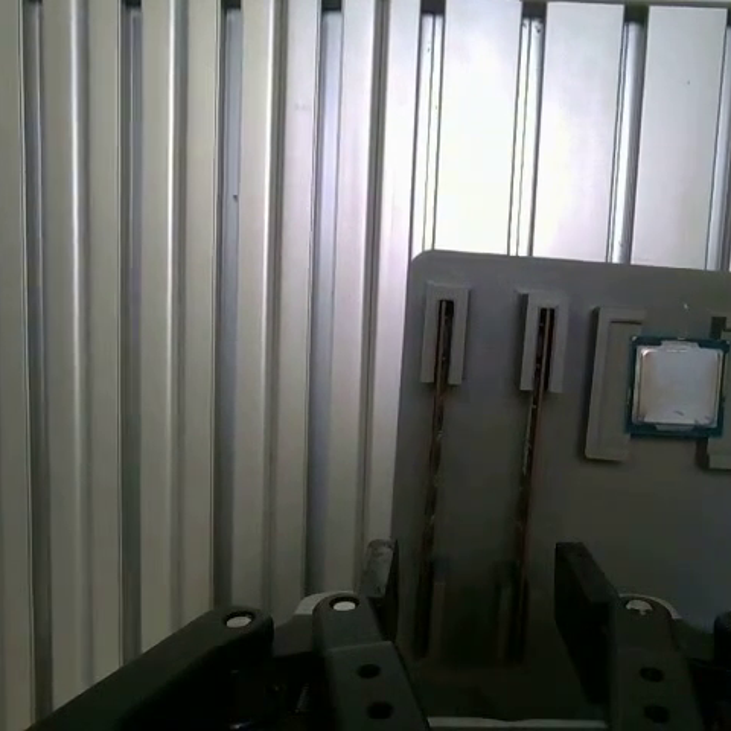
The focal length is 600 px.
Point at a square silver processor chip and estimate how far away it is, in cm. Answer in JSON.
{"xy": [675, 392], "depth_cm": 22.2}
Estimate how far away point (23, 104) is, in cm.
23.8
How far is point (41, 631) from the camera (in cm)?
25.9
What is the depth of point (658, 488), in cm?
23.8
